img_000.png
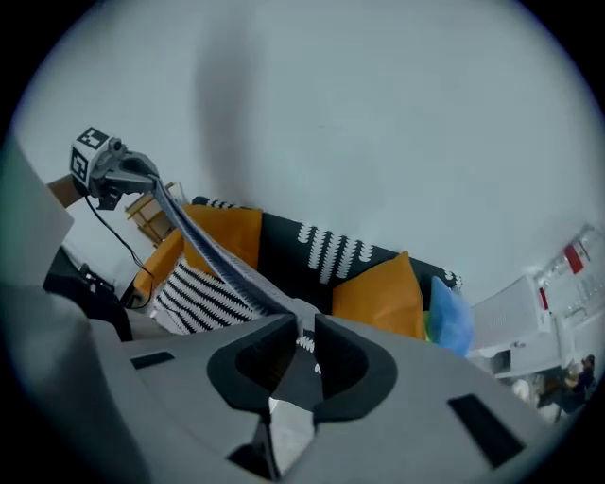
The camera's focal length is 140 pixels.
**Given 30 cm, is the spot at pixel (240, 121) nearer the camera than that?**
no

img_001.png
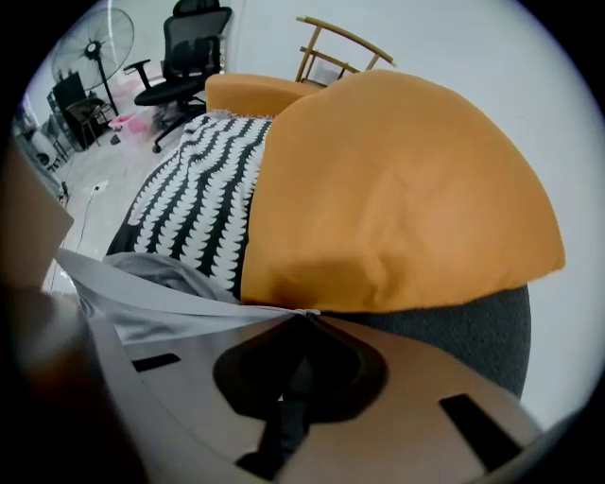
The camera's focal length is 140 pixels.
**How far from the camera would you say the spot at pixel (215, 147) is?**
The spot at pixel (215, 147) has a depth from the camera of 31.1 cm.

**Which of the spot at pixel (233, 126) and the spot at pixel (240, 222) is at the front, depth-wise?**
Weighing the spot at pixel (233, 126) against the spot at pixel (240, 222) for camera distance, the nearer is the spot at pixel (240, 222).

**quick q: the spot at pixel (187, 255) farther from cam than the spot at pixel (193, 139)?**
no

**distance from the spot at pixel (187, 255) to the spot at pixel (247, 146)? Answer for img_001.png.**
Going straight from the spot at pixel (187, 255) to the spot at pixel (247, 146) covers 30.8 cm.

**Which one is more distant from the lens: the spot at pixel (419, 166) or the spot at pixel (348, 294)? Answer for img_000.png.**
Between the spot at pixel (419, 166) and the spot at pixel (348, 294), the object deeper in the scene is the spot at pixel (348, 294).

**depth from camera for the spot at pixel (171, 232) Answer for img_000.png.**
The scene depth at the spot at pixel (171, 232) is 76.0 cm.

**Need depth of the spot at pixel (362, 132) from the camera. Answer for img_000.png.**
From where the picture was taken, the spot at pixel (362, 132) is about 31.3 cm away.

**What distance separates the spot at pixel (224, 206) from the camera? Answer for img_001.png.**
The distance from the camera to the spot at pixel (224, 206) comes out to 25.6 cm.

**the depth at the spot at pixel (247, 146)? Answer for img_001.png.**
The estimated depth of the spot at pixel (247, 146) from the camera is 32.7 cm.

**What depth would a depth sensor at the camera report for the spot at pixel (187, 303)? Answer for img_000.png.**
The spot at pixel (187, 303) is at a depth of 63.9 cm.

